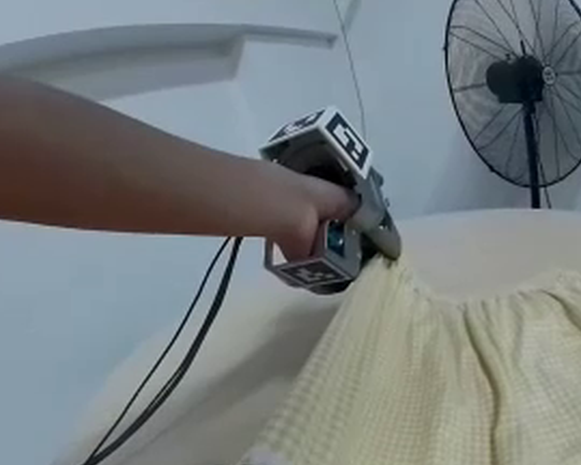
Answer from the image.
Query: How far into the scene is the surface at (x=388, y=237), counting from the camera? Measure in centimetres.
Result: Approximately 36.1 cm.
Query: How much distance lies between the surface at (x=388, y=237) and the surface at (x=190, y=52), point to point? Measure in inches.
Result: 43.1 in or so.
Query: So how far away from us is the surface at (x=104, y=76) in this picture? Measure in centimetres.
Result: It's roughly 86.5 cm from the lens.
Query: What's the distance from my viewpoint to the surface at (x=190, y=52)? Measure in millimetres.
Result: 1108 mm, roughly.
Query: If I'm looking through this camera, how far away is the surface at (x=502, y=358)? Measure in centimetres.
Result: 29.0 cm or so.
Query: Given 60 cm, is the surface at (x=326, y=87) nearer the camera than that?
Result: No
